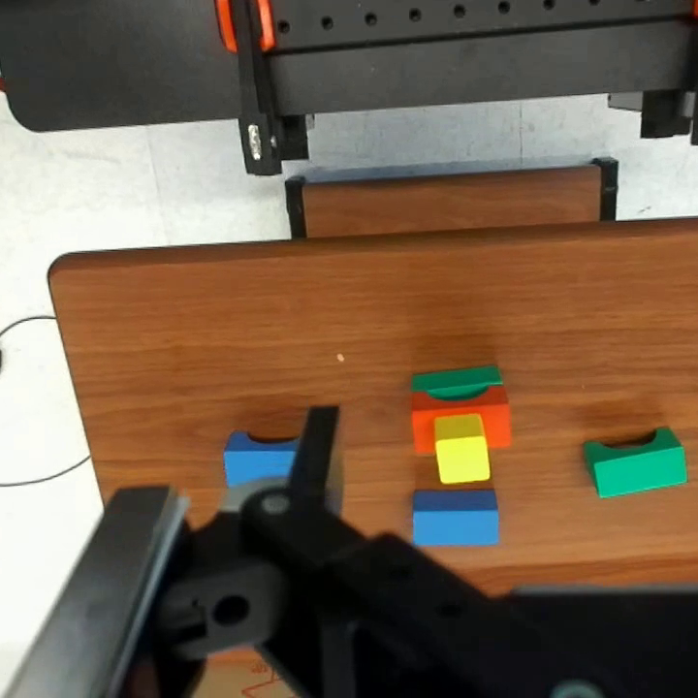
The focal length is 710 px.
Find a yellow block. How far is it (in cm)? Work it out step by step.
Pixel: (463, 450)
Opposite edges: (457, 416), (465, 483)
Size in pixels = √((465 − 457)² + (483 − 416)²) = 67 px
True size ≈ 3.9 cm
Distance = focal length × true size / size in pixels = 710 × 3.9 / 67 = 41.3 cm
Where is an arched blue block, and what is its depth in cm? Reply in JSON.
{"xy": [257, 459], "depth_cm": 48.1}
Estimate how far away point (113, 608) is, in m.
0.089
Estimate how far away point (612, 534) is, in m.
0.533
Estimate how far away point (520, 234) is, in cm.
46.1
